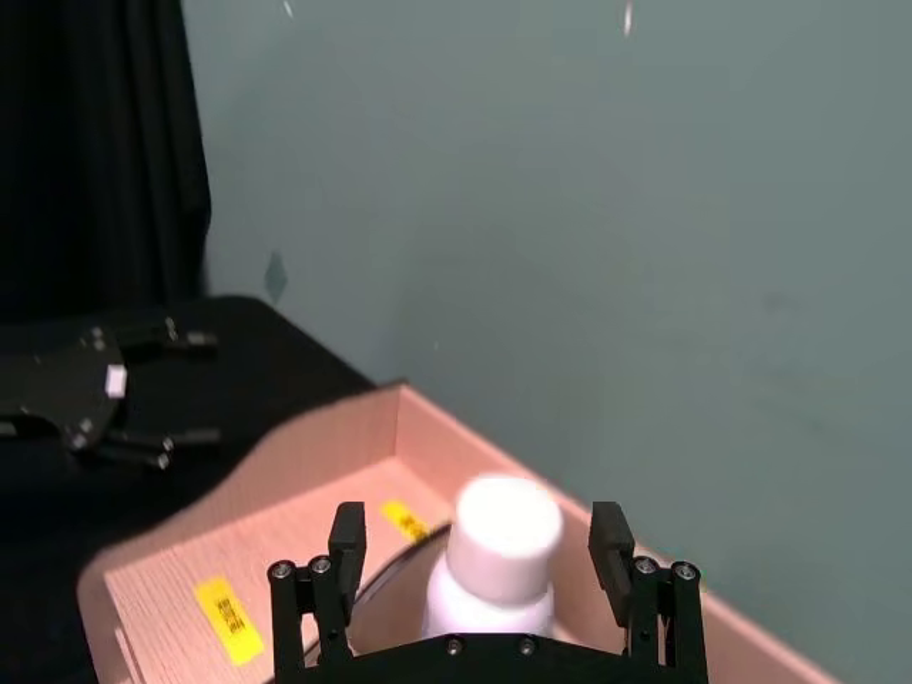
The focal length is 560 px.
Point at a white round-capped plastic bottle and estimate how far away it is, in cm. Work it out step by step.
Location: (489, 584)
Edges: (443, 554), (548, 565)
Span in the image = sqrt((548 - 443)**2 + (565 - 554)**2) = 106 px
Real span ~ 3.5 cm
Depth = focal length * real span / span in the image = 560 * 3.5 / 106 = 18.5 cm
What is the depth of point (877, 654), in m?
0.31
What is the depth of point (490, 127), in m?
0.44
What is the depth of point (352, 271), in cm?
63.3
